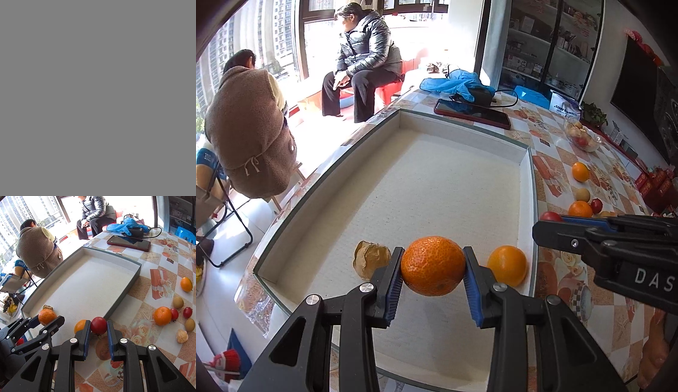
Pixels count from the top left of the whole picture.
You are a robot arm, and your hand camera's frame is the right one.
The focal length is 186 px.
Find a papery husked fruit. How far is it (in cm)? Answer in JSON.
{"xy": [370, 258], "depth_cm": 12.4}
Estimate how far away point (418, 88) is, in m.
0.425
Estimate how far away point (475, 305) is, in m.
0.075
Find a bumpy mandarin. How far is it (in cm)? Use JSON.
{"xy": [432, 265], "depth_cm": 9.0}
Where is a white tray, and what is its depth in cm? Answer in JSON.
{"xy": [525, 193], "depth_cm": 20.1}
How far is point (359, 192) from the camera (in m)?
0.192
